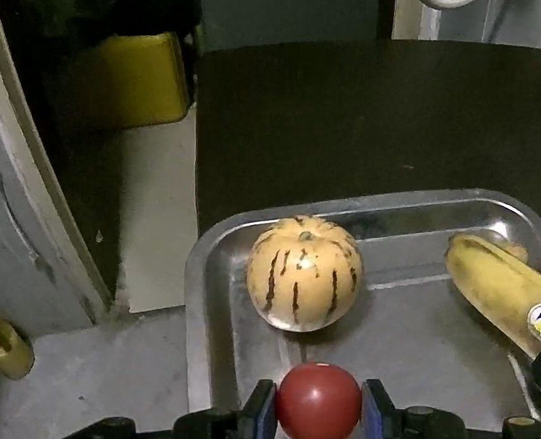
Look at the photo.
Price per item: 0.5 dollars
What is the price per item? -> 0.5 dollars
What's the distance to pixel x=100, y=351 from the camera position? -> 108.1 centimetres
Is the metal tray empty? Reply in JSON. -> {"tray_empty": false}
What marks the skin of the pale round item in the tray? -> It has dark, broken stripes running down its sides.
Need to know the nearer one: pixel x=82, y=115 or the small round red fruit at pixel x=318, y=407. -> the small round red fruit at pixel x=318, y=407
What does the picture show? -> A metal tray on a dark surface holds a striped pale round fruit or gourd and a long yellow item, with a round red object at the gripper in front.
